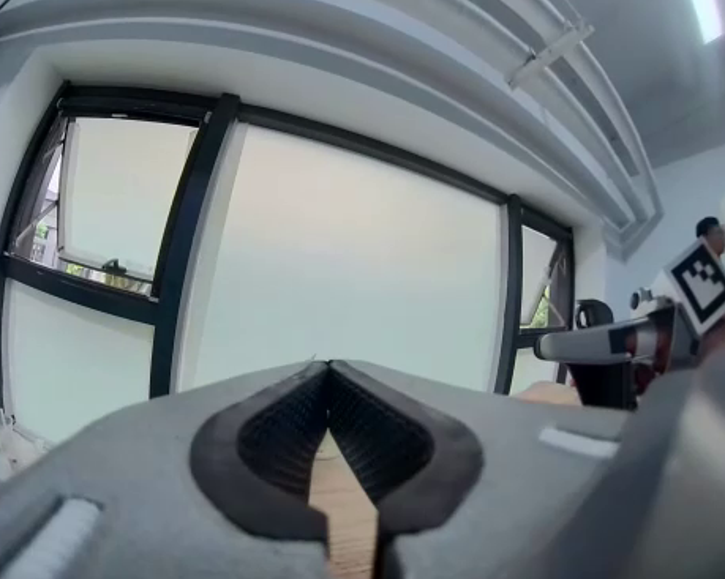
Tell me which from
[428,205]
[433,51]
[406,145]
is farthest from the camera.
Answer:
[428,205]

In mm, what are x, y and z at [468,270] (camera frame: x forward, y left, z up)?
(1273, -579, 92)

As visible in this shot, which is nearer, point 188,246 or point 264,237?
point 188,246

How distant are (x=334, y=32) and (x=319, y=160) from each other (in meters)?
0.54

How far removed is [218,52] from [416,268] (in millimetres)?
1192

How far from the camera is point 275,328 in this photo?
89.2 centimetres

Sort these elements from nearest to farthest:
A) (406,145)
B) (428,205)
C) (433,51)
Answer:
(433,51)
(406,145)
(428,205)

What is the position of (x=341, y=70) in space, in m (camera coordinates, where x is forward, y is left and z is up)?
(0.612, 0.049, 0.752)

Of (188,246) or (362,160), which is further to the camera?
(362,160)

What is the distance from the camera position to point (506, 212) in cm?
137.9

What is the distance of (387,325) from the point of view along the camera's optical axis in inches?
42.60

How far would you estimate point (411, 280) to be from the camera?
1.12 meters

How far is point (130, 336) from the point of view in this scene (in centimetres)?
63.7

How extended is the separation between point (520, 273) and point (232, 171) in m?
1.63

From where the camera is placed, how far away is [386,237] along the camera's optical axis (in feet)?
3.50

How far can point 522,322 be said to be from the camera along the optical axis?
154.4 centimetres

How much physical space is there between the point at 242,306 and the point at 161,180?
0.64 meters

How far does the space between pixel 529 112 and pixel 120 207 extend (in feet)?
6.45

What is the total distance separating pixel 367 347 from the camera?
3.431ft

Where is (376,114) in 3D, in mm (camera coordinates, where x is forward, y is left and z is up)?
(800, -75, 694)

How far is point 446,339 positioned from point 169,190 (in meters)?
1.46

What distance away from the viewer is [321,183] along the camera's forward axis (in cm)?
94.2

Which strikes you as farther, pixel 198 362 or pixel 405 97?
pixel 198 362
